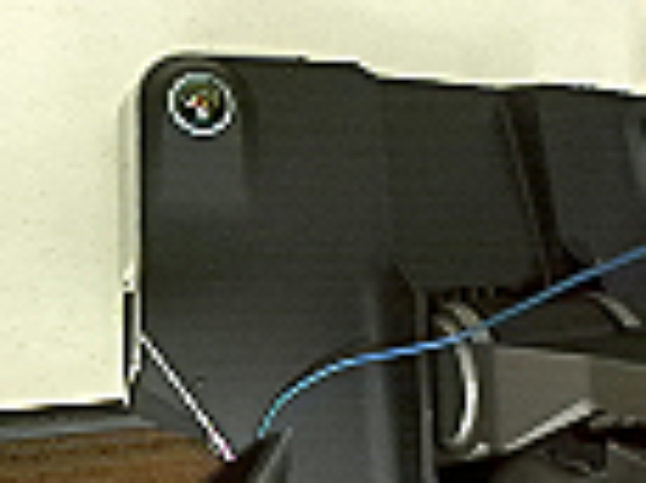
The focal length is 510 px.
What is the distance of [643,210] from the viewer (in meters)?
0.566

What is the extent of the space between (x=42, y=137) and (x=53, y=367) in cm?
29.3

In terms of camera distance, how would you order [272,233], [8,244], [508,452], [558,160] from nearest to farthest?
[508,452] < [272,233] < [558,160] < [8,244]

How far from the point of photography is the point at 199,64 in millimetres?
450

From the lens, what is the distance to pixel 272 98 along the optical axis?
466 millimetres

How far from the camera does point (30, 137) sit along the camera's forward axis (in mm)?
677

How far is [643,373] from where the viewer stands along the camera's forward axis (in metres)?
0.269

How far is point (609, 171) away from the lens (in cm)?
56.1

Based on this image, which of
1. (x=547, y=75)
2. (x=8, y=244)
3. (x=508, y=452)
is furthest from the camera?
(x=547, y=75)

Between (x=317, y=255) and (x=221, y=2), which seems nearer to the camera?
(x=317, y=255)

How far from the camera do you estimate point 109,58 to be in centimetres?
70.3

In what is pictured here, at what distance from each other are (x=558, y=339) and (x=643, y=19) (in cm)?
91.5

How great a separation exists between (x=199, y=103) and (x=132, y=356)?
21.8cm

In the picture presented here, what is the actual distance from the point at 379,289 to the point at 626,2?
3.032 feet

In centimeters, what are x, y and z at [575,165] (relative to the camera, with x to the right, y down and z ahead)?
(28.1, -8.5, 54.8)

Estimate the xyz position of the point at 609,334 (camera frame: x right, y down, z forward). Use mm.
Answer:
(219, 71, 377)

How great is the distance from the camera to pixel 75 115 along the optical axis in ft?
2.264

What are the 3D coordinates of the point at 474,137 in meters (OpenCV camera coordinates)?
(0.172, -0.118, 0.566)

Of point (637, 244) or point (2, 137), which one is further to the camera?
point (2, 137)

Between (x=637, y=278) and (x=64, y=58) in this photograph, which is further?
(x=64, y=58)

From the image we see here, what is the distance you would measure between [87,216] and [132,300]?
0.985 ft

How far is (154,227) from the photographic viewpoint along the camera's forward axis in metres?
0.426

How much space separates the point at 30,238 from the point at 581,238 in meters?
0.659
